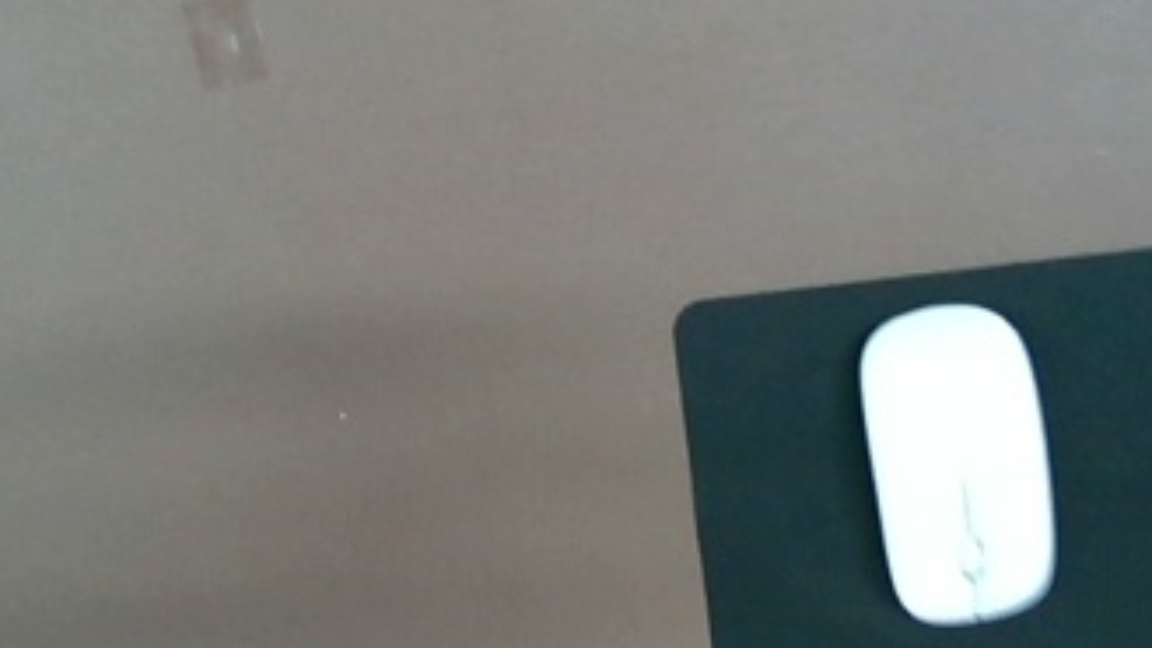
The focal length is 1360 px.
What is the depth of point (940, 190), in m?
0.45
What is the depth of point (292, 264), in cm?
46.9
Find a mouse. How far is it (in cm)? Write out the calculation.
Position in the image: (950, 394)
Edge pixels: (934, 305), (987, 623)
Span in pixels = sqrt((987 - 934)^2 + (623 - 305)^2) = 322 px
Actual span: about 11.6 cm
Depth = focal length * actual span / span in pixels = 1360 * 11.6 / 322 = 49.0 cm
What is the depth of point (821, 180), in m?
0.45
